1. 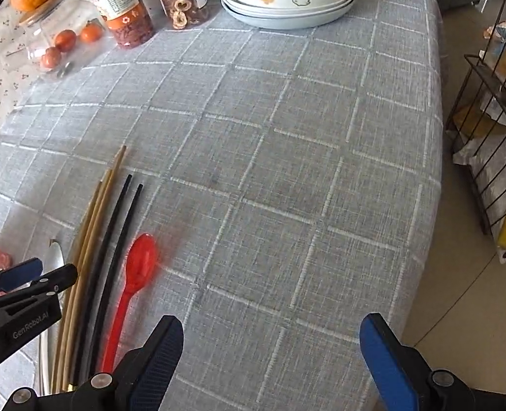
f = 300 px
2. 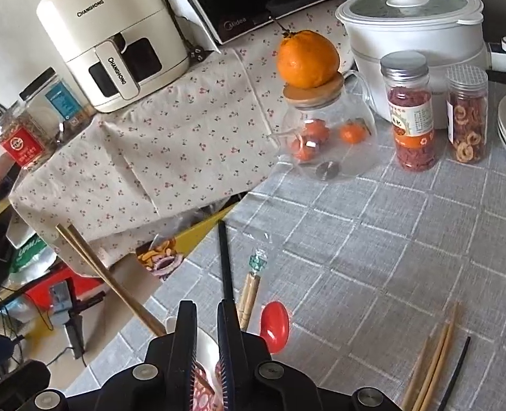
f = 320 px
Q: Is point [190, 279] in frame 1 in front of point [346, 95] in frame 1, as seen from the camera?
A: Yes
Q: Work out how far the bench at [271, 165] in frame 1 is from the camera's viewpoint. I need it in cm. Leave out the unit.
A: 25.0
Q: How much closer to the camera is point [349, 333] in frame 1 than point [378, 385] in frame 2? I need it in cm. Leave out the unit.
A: 5.2
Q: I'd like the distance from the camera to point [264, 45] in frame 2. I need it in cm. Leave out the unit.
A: 54.8
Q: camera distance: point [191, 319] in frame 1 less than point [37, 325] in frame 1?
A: No
